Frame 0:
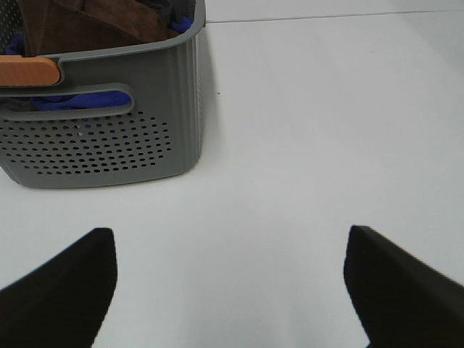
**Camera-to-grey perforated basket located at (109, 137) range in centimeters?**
Approximately 36.4 cm

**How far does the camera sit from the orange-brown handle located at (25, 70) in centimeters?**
Approximately 28.3 cm

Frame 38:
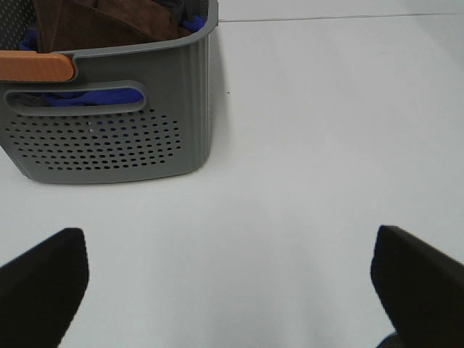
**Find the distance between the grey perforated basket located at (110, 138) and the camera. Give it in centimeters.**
Approximately 36.9 cm

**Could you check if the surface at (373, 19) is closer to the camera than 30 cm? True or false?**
False

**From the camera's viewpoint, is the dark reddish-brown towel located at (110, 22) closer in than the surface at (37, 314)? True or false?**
False

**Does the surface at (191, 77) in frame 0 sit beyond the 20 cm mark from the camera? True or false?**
True

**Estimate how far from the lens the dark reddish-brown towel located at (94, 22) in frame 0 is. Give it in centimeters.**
Approximately 43.0 cm

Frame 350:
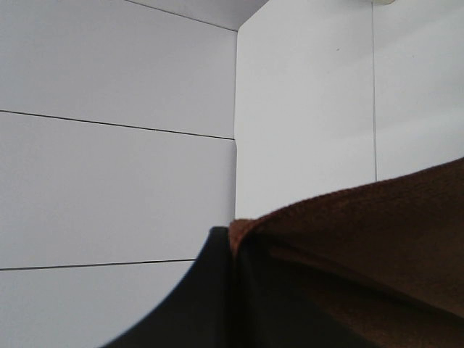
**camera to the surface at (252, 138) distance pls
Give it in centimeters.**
Approximately 109.3 cm

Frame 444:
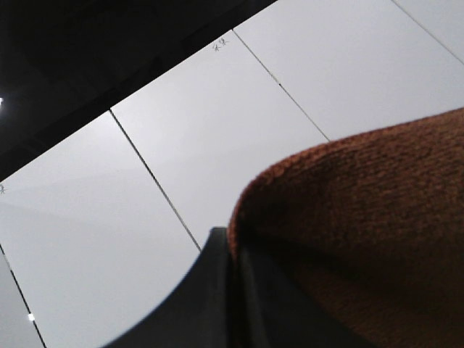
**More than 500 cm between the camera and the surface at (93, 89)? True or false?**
False

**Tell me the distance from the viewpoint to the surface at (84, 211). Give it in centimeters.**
Approximately 83.9 cm

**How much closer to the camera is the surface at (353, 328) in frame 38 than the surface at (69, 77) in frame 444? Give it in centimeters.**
201.1 cm

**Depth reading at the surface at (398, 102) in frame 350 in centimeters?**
Approximately 65.6 cm

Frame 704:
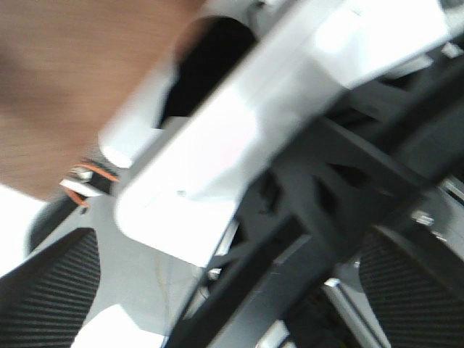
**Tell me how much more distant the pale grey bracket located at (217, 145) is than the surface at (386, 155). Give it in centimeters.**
Approximately 14.5 cm

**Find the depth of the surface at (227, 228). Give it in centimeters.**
Approximately 42.4 cm

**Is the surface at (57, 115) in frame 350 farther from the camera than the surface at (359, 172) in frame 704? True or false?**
True

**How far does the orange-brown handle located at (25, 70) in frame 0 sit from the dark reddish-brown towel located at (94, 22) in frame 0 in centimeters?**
Approximately 17.5 cm

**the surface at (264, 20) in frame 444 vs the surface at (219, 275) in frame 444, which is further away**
The surface at (264, 20) in frame 444

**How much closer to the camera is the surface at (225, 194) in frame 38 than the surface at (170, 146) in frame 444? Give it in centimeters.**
43.9 cm

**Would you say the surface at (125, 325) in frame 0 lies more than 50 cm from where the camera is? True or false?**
False

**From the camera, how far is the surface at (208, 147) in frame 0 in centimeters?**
Approximately 48.2 cm

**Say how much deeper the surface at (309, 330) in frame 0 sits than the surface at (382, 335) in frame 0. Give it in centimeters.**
Approximately 23.7 cm

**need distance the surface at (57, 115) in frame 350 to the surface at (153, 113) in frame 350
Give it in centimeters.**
Approximately 25.1 cm

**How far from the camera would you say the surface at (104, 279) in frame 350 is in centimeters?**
Approximately 91.6 cm

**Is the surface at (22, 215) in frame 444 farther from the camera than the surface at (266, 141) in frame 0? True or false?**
True

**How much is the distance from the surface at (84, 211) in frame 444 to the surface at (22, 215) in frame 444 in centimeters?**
Approximately 15.5 cm

